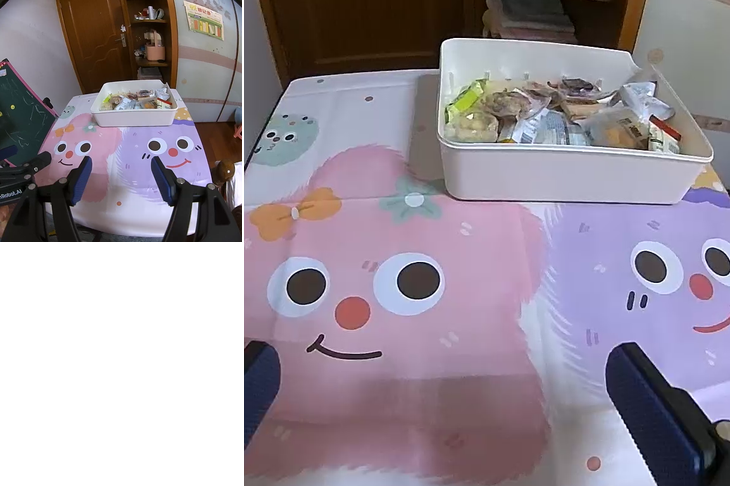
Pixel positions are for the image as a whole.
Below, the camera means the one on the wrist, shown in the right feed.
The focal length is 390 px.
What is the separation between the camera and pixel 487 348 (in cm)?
33.0

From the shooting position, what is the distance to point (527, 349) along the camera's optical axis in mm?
332

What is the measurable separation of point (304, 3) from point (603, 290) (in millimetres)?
1586

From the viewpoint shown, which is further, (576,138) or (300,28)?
(300,28)

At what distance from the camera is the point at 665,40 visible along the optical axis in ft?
3.01

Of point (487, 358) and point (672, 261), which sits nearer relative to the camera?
point (487, 358)

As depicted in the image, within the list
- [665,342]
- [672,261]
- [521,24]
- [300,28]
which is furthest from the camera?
[300,28]

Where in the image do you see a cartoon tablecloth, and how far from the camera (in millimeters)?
(429,407), 295 millimeters

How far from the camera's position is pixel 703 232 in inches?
16.89

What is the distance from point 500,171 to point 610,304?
0.17m

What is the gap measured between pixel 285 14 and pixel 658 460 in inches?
69.92

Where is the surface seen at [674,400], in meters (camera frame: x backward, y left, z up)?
(-0.081, -0.047, -0.038)

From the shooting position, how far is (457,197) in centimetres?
41.9

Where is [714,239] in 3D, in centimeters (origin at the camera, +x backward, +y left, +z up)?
(-42.5, -28.4, 0.4)

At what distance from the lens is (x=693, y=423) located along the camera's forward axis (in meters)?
0.07

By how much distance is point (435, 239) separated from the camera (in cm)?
39.4

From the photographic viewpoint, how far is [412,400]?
297 mm

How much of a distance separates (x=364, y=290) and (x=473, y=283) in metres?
0.10

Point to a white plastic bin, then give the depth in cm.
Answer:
(567, 177), 39.8 cm
